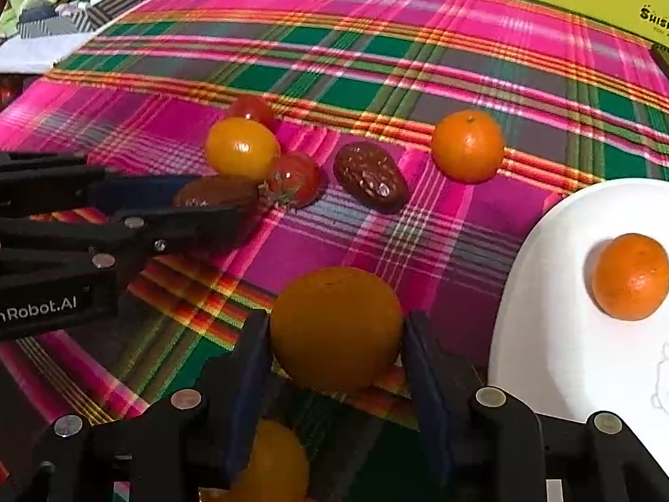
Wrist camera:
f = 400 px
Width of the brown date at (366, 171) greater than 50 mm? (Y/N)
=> N
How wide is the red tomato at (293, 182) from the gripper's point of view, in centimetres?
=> 2.8 cm
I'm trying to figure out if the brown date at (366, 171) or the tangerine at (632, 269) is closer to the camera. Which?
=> The tangerine
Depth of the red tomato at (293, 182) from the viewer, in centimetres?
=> 18.0 cm
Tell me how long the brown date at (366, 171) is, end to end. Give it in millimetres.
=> 40 mm
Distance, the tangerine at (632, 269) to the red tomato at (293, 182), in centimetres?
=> 14.7 cm
